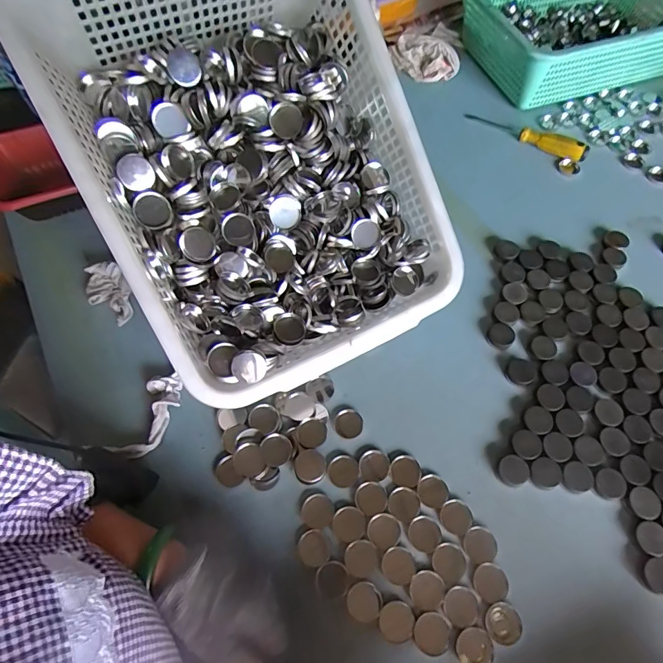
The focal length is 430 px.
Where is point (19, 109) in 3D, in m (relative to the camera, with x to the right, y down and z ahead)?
(-0.548, -0.392, 0.810)

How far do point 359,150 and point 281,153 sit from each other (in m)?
0.102

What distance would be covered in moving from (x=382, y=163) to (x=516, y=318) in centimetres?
26.1

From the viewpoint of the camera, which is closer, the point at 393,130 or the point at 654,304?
the point at 393,130

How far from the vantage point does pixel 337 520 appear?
0.451 meters

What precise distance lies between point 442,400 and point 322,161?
318mm

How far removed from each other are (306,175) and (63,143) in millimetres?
236

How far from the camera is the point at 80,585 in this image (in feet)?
0.811

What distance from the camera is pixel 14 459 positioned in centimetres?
23.3

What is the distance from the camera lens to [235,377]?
1.470 feet

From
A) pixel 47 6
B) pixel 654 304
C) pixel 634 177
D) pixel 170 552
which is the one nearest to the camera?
pixel 170 552

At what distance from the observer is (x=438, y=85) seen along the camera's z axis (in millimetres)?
814

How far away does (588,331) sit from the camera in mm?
545

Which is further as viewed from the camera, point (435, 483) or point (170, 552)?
point (435, 483)

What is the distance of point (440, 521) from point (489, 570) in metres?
0.064

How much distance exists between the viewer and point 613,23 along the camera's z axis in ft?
2.755

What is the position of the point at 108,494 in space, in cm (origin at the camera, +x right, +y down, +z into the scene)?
(-21.2, 15.7, 42.3)

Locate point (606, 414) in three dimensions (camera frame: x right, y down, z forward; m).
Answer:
(0.325, 0.098, 0.490)

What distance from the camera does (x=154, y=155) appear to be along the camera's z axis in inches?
18.19

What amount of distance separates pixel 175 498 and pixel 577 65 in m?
0.873

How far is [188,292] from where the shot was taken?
473 mm

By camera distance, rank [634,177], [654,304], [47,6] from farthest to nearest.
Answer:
[634,177] → [654,304] → [47,6]
